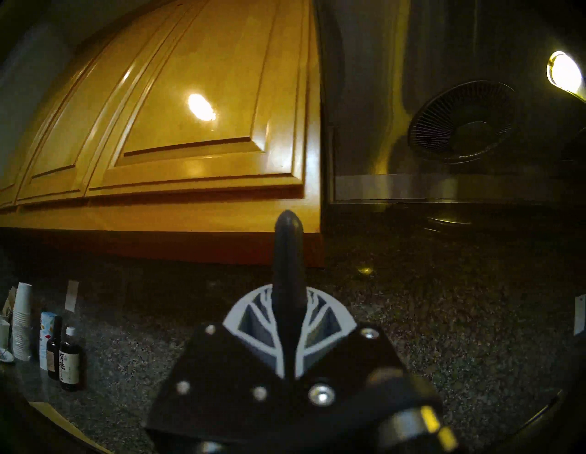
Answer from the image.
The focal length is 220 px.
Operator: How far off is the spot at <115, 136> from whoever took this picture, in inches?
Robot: 15.7
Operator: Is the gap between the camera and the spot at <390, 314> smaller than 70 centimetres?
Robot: yes
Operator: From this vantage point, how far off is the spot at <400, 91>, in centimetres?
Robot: 31.0
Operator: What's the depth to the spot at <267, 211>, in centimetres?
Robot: 30.1
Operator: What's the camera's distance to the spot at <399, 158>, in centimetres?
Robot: 45.0
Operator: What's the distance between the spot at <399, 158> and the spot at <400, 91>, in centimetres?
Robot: 16.6
